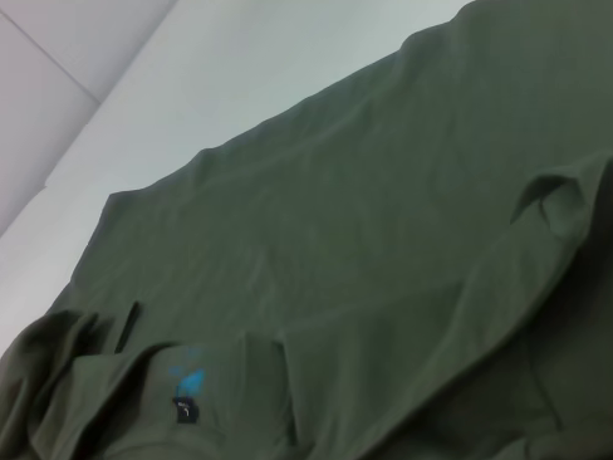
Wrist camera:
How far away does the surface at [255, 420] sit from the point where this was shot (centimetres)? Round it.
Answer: 34 centimetres
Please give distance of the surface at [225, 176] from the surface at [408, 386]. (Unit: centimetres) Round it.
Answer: 33 centimetres
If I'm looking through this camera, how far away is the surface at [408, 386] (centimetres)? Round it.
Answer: 29 centimetres
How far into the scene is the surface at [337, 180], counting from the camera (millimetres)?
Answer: 463 millimetres
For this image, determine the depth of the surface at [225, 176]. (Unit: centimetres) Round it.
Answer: 59 centimetres
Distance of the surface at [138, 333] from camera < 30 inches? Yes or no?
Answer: yes
